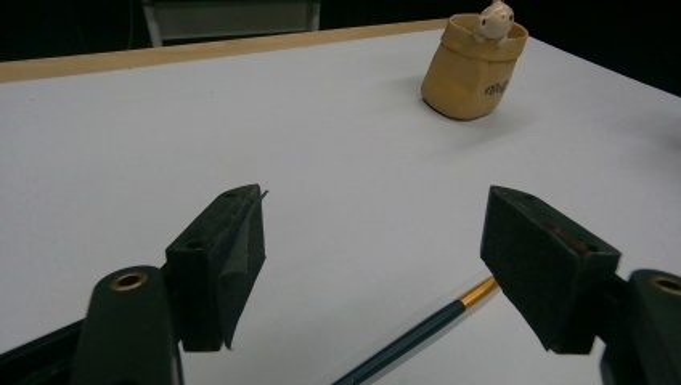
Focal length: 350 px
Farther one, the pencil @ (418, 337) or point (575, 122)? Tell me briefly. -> Looking at the pencil @ (418, 337) and point (575, 122), the one further back is point (575, 122).
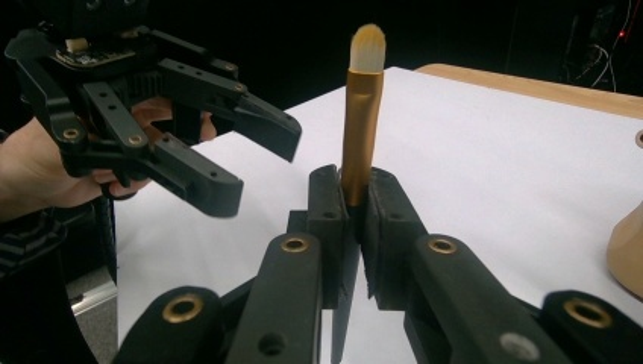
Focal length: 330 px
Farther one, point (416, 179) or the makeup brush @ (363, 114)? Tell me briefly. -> Looking at point (416, 179) and the makeup brush @ (363, 114), the one further back is point (416, 179).
